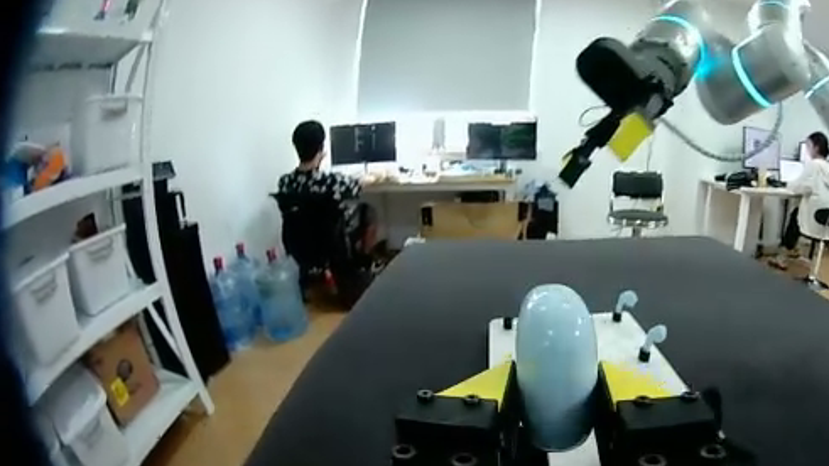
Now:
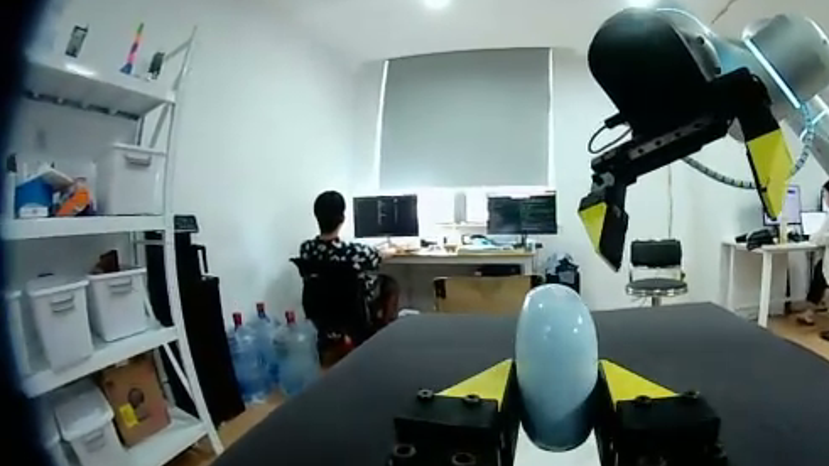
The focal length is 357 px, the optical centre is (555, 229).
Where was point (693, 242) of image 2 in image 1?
[671, 176]
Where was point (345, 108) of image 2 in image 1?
[323, 35]
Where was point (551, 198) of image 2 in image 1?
[532, 125]
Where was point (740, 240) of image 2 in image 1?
[719, 179]
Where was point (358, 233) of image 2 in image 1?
[335, 161]
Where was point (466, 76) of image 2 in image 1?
[451, 1]
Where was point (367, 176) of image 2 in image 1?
[344, 100]
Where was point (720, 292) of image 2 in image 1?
[696, 227]
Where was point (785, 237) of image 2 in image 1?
[764, 181]
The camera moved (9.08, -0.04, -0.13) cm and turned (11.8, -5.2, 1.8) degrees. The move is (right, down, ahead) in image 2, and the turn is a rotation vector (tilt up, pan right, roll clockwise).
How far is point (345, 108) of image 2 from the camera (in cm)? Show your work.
Match in image 1: (323, 35)
Lens distortion: too large to triangulate
Depth ≈ 262.4 cm
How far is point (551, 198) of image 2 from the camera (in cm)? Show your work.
Match in image 1: (532, 125)
Lens distortion: small
Corrected for the turn = (532, 125) rotated by (-11.8, 5.2, -1.8) degrees = (563, 202)
Parallax in x = 563 - 551 = 12 px
Pixels from centre = 563 - 555 = 8 px
Depth = (focal length · move right - pixels from centre · move ahead) / parallax = (357 · 9.08 - 8 · (-0.13)) / 12 = (3241.56 - (-1.04)) / 12 = 3242.6 / 12 = 270.2 cm
